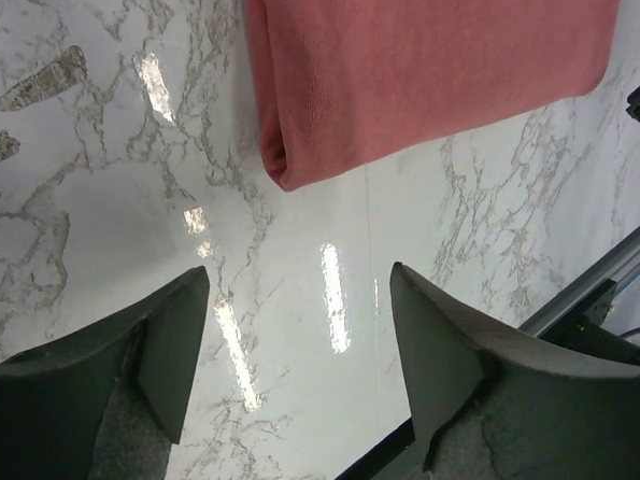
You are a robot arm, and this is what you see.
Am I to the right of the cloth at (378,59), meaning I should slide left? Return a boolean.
false
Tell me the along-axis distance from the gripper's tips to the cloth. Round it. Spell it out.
six centimetres
